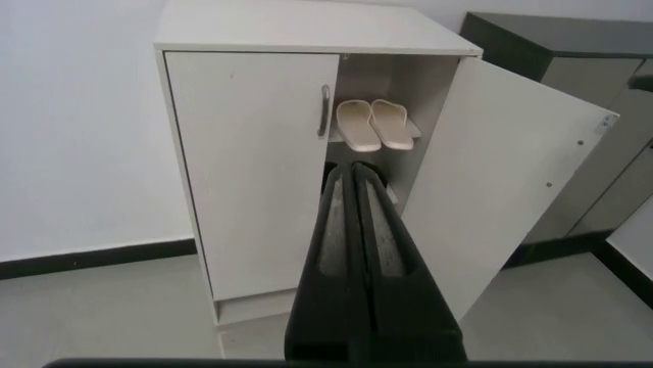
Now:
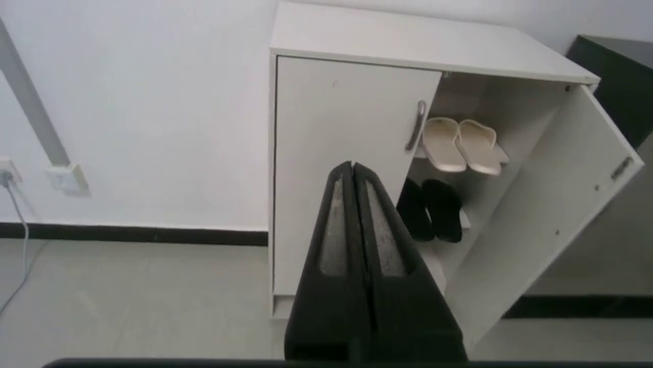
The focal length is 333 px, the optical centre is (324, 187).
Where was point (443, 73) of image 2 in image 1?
[341, 55]
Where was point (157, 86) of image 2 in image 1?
[43, 97]
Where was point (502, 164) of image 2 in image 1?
[414, 138]
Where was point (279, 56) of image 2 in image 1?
[165, 52]
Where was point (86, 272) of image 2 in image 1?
out of view
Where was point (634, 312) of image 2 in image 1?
[546, 254]
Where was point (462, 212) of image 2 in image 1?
[389, 188]
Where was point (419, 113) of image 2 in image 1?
[325, 98]
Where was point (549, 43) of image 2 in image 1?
[441, 20]
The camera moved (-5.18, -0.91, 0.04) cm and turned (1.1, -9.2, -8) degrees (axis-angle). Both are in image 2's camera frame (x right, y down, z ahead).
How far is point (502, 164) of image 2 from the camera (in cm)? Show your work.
Match in image 1: (414, 138)
Lens distortion: small
With the camera's turn undone = (414, 138) rotated by (-1.1, 9.2, 8) degrees = (480, 159)
Parallax in x = 480 − 502 = -22 px
Pixels from centre = 480 − 324 = 156 px
Depth = (focal length × move right − pixels from centre × move ahead) / parallax = (333 × (-5.18) − 156 × 0.04) / (-22) = (-1724.94 − 6.24) / (-22) = -1731.18 / (-22) = 78.7 cm
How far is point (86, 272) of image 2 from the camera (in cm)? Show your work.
Match in image 1: out of view, so can't triangulate
Depth by eye ≈ 114.1 cm
